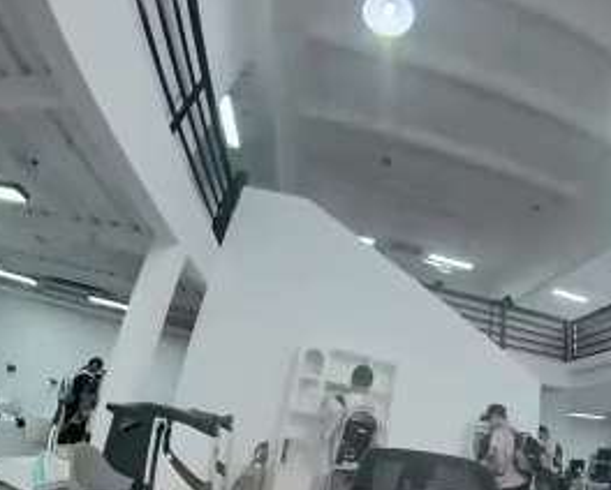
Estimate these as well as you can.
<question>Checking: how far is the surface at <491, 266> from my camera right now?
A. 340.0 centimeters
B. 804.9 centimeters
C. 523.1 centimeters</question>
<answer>B</answer>
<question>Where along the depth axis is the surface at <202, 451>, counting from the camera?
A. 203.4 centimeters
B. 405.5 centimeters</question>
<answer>A</answer>
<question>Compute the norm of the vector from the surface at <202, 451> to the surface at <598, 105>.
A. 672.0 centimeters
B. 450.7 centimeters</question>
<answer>A</answer>
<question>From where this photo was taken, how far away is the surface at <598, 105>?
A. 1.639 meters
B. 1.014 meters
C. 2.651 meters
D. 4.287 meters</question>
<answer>D</answer>
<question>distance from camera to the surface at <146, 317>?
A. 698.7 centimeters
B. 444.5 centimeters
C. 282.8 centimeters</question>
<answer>C</answer>
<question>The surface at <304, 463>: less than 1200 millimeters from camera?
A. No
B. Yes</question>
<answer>A</answer>
